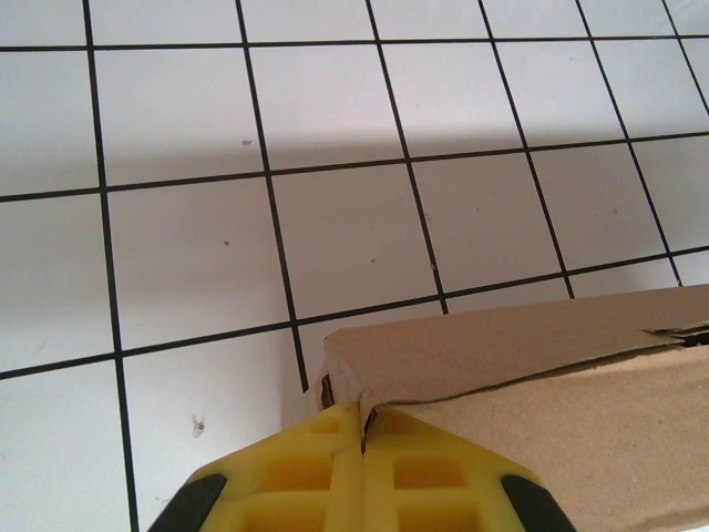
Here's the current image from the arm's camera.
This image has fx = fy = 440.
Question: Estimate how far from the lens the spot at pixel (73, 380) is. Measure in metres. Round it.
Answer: 0.24 metres.

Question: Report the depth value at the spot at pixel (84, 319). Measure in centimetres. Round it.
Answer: 24 centimetres.

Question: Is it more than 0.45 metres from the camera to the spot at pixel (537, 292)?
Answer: No.

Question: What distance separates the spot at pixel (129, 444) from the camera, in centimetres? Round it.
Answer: 23 centimetres.

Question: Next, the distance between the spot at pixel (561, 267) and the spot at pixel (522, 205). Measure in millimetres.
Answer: 53 millimetres.

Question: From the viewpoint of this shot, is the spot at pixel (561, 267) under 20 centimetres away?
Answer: No.

